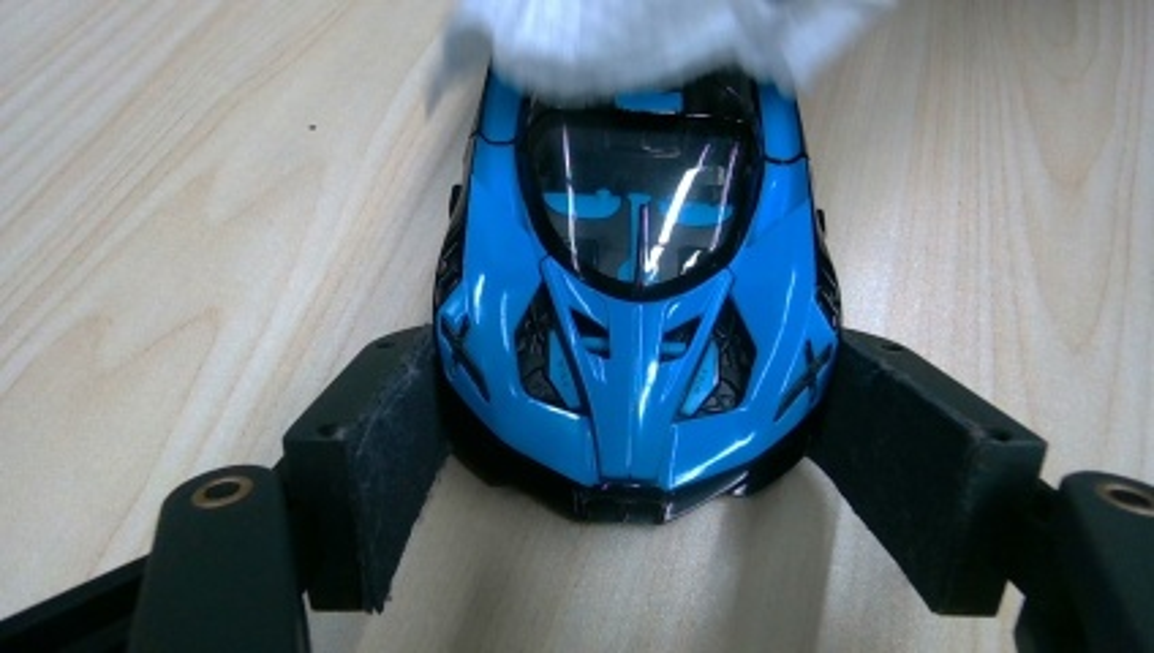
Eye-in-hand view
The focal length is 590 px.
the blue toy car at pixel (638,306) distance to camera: 8.2 centimetres
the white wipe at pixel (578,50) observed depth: 9.6 centimetres
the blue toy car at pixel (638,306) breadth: 5.9 centimetres
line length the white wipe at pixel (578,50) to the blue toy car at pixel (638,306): 4.5 centimetres
